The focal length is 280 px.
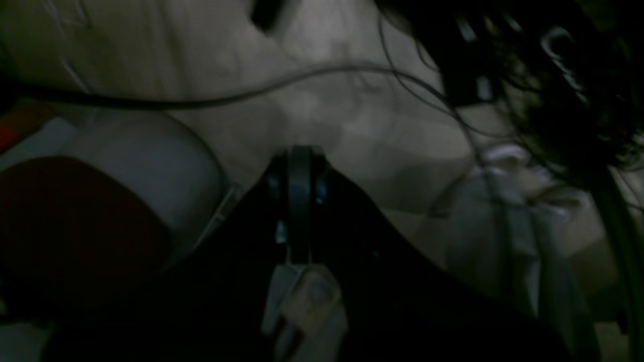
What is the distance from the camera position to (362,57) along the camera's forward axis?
0.678ft

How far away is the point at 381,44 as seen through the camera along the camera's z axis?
7.75 inches
